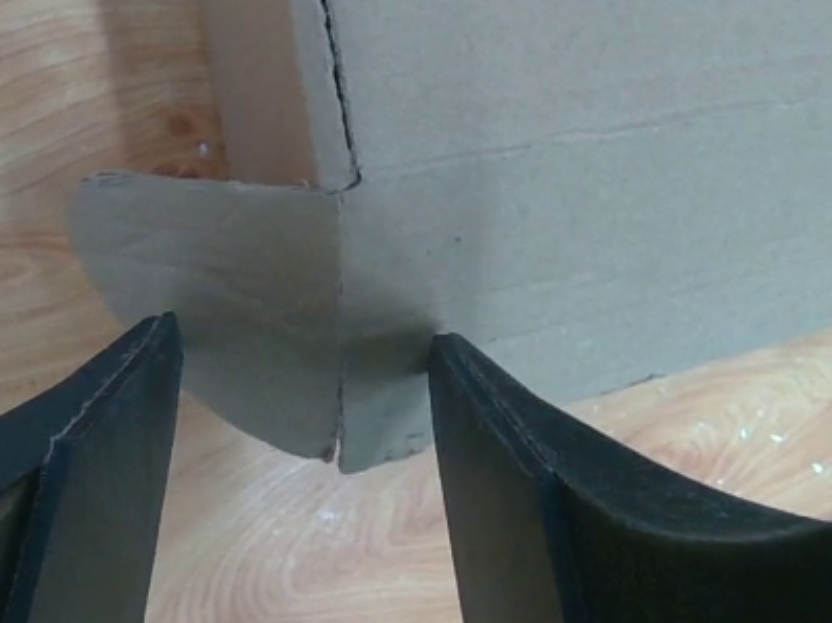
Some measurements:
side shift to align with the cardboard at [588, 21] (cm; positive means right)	5
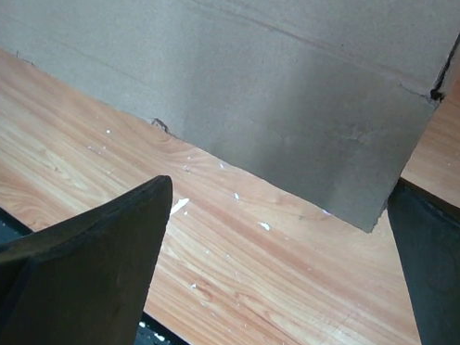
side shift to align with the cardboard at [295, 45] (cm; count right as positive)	1
